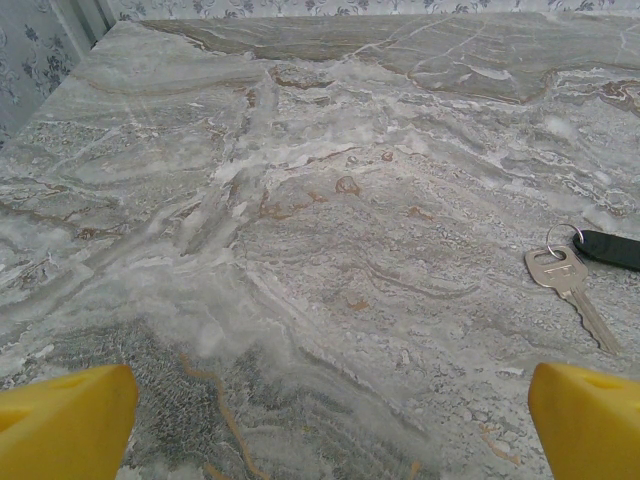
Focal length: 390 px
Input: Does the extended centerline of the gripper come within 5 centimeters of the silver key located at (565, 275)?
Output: No.
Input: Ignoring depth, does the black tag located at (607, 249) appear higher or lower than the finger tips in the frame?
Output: Higher.
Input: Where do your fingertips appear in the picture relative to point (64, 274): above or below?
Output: Below.
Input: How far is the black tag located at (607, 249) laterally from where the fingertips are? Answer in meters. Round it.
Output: 0.13 meters right.
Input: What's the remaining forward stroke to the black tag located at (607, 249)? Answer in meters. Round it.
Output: 0.09 meters.
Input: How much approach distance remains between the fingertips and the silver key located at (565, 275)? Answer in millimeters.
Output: 87 millimeters.
